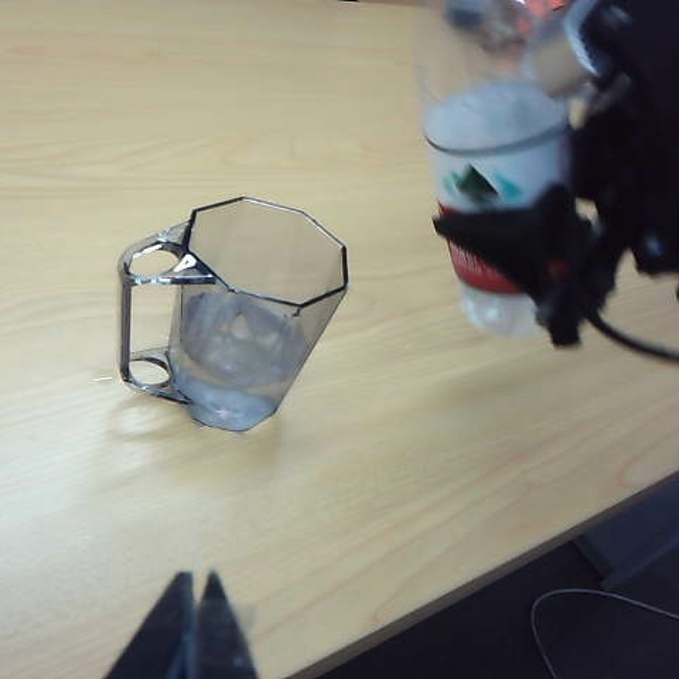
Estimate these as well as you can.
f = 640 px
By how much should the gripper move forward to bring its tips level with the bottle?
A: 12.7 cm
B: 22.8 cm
B: 22.8 cm
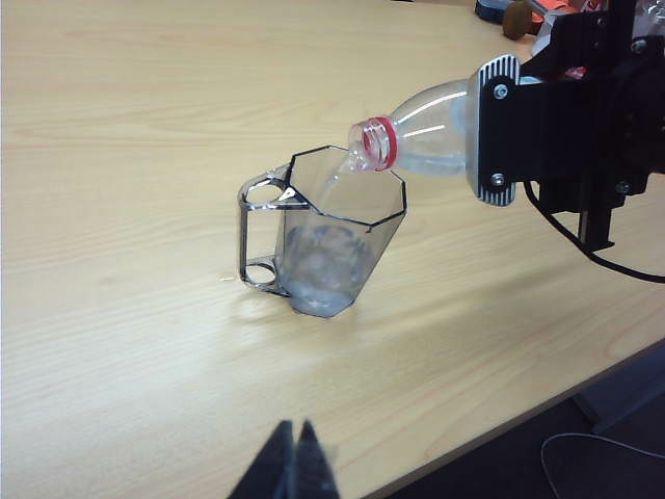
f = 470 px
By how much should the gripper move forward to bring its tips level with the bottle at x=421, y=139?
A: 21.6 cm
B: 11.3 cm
A: 21.6 cm
